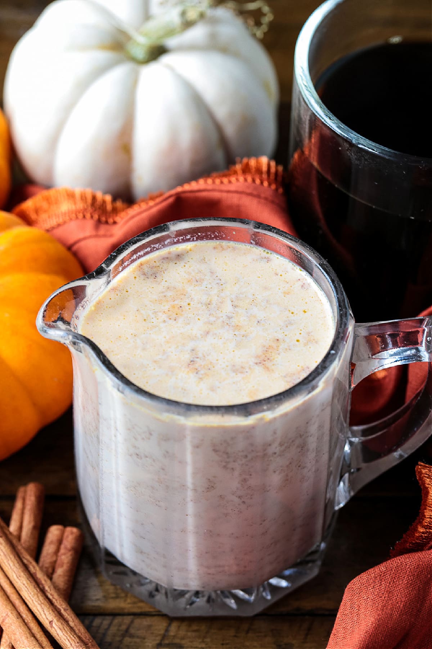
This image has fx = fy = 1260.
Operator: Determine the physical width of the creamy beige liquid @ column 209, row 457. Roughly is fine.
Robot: About 81 mm across.
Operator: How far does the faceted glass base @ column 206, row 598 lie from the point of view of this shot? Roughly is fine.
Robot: About 408 mm.
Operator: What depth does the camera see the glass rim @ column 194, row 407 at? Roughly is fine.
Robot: I'd say 345 mm.
